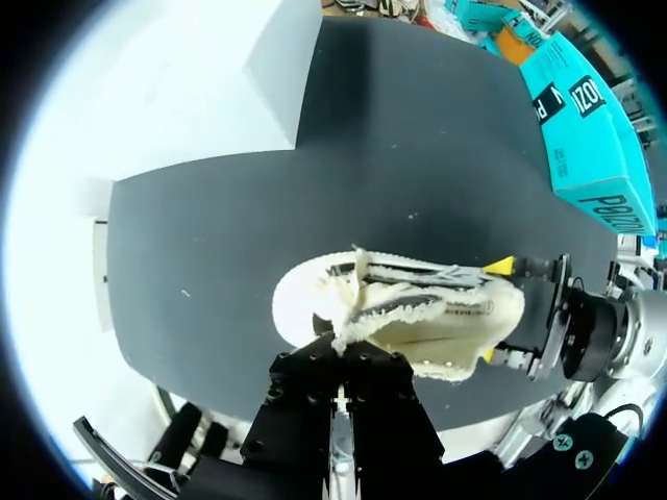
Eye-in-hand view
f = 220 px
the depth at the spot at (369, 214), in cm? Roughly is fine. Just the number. 22
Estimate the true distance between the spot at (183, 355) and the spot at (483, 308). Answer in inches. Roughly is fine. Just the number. 16
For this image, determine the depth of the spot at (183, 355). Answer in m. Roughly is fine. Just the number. 0.25
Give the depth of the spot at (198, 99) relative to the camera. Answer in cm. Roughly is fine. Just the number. 10
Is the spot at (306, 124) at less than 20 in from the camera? yes
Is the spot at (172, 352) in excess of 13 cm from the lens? yes
